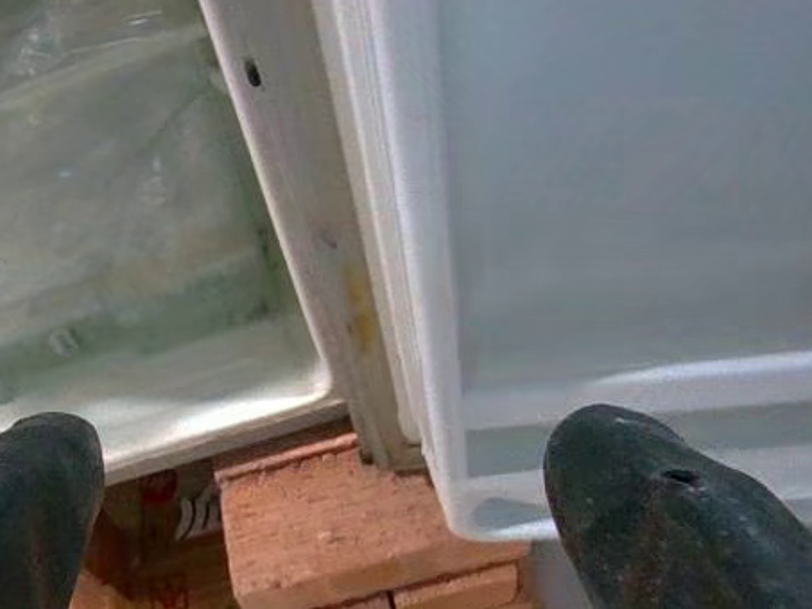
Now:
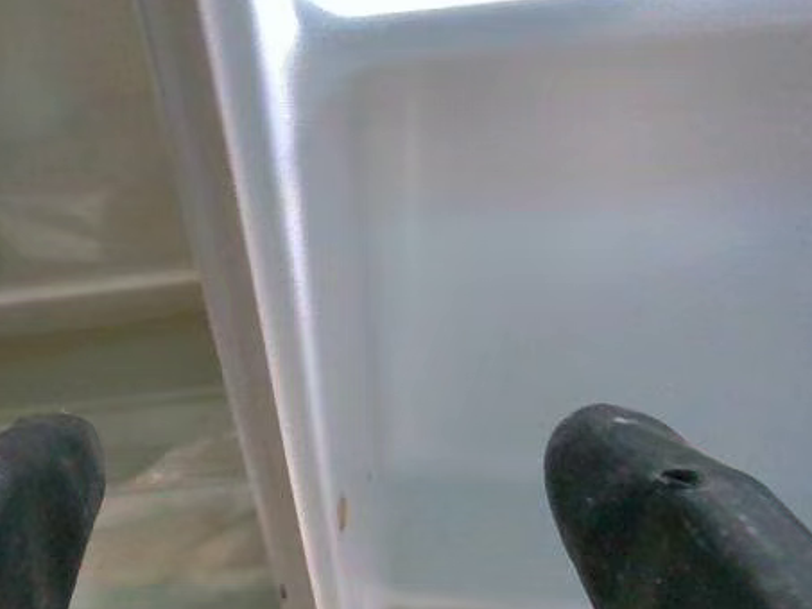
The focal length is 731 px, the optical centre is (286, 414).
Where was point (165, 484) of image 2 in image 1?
[47, 65]
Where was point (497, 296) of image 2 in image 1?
out of view
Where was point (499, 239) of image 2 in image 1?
out of view
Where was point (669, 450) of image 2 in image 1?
on the gripper
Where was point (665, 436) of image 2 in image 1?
on the gripper
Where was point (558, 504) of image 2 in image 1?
on the gripper
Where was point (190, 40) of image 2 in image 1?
out of view
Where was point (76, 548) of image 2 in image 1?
on the gripper
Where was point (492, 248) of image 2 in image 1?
out of view
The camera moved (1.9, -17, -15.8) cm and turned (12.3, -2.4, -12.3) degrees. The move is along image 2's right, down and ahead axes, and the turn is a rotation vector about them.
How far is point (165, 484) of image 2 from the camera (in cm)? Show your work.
In image 1: (47, 65)
Lens distortion: small
With the camera's turn undone = (47, 65) rotated by (-12.3, 2.4, 12.3) degrees = (154, 209)
Disparity in y = 209 - 484 = -275 px
Pixels from centre = 209 - 414 = -205 px
Depth = (focal length * move down - pixels from centre * move ahead) / disparity = (731 * (-17) - (-205) * (-15.8)) / (-275) = (-12427 - 3239) / (-275) = -15666 / (-275) = 57.0 cm
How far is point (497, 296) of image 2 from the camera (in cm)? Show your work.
In image 1: out of view, so can't triangulate
Estimated depth ~ 26.5 cm
